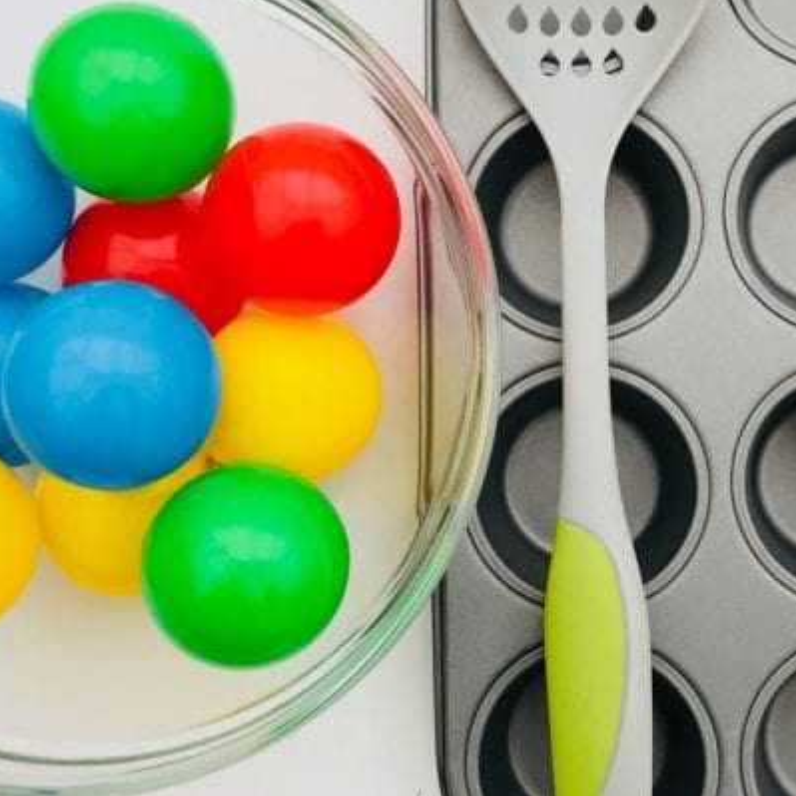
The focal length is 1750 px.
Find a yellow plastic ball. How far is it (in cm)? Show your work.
Position in the image: (104, 527)
Endpoints: (50, 555), (208, 465)
Size in pixels = sqrt((208 - 50)**2 + (555 - 465)**2) = 182 px
True size ~ 5.5 cm
Depth = focal length * true size / size in pixels = 1750 * 5.5 / 182 = 52.9 cm
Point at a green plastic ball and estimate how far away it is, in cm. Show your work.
Position in the image: (246, 565)
Endpoints: (154, 615), (338, 513)
Size in pixels = sqrt((338 - 154)**2 + (615 - 513)**2) = 210 px
True size ~ 6.0 cm
Depth = focal length * true size / size in pixels = 1750 * 6.0 / 210 = 50.0 cm
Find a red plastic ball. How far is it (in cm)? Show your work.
Position in the image: (302, 218)
Endpoints: (202, 206), (399, 230)
Size in pixels = sqrt((399 - 202)**2 + (230 - 206)**2) = 198 px
True size ~ 5.9 cm
Depth = focal length * true size / size in pixels = 1750 * 5.9 / 198 = 52.1 cm
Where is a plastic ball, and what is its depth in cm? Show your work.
Position in the image: (110, 386)
Endpoints: (2, 392), (218, 378)
Size in pixels = sqrt((218 - 2)**2 + (392 - 378)**2) = 216 px
True size ~ 6.0 cm
Depth = focal length * true size / size in pixels = 1750 * 6.0 / 216 = 48.6 cm
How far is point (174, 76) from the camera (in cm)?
51.3
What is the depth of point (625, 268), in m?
0.623
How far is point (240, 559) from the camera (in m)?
0.496
